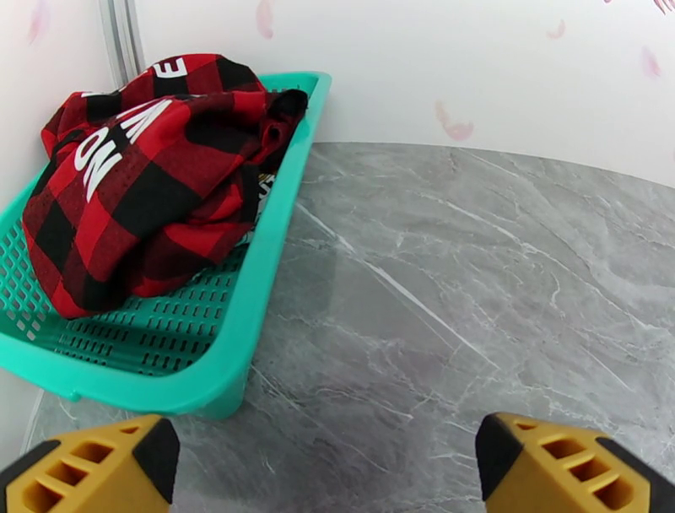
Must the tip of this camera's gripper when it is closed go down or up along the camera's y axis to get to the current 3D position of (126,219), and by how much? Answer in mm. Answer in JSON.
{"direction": "up", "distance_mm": 72}

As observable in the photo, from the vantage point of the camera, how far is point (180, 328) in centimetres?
22.2

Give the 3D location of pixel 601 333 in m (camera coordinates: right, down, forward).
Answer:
(0.217, 0.055, 0.212)

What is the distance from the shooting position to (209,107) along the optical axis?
0.192m

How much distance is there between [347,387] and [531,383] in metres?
0.123

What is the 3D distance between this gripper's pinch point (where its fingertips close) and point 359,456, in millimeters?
101

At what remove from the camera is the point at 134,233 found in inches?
6.50

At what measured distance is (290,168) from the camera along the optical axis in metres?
0.184

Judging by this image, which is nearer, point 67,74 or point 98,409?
point 98,409

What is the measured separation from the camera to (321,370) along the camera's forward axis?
0.702 ft

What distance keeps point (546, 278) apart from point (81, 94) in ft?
1.509

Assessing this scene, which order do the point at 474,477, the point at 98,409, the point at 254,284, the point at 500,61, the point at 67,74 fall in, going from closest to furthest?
the point at 254,284 → the point at 474,477 → the point at 98,409 → the point at 67,74 → the point at 500,61

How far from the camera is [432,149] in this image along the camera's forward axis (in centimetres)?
41.7

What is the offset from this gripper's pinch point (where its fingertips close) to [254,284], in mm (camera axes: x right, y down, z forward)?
(-31, -41, 42)

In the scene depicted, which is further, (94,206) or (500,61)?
(500,61)

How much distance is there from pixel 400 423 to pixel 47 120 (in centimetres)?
40.3

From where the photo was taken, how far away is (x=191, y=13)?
12.20 inches

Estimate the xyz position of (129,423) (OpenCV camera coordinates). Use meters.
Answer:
(-0.055, 0.044, 0.078)

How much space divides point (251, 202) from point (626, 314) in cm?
31.9

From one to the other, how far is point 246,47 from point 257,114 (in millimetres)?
205

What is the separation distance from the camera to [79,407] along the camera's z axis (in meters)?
0.187

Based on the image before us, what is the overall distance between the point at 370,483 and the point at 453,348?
0.341 ft

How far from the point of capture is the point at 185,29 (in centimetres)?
32.6

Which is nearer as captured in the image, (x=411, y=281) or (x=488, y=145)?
(x=411, y=281)

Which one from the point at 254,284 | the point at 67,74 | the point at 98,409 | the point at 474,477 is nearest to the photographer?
the point at 254,284

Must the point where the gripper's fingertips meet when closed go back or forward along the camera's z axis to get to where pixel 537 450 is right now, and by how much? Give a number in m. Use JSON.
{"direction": "back", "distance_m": 0.027}

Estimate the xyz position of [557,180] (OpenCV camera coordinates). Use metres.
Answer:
(0.289, -0.106, 0.369)
